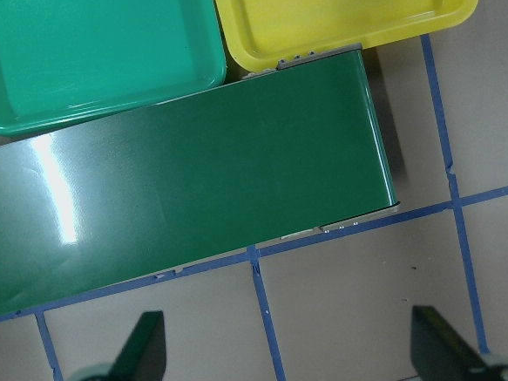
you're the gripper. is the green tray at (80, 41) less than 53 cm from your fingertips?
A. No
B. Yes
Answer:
B. Yes
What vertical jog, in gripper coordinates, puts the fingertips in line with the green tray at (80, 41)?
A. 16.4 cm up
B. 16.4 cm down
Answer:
A. 16.4 cm up
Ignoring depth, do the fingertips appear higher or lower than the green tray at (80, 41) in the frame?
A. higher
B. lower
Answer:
B. lower
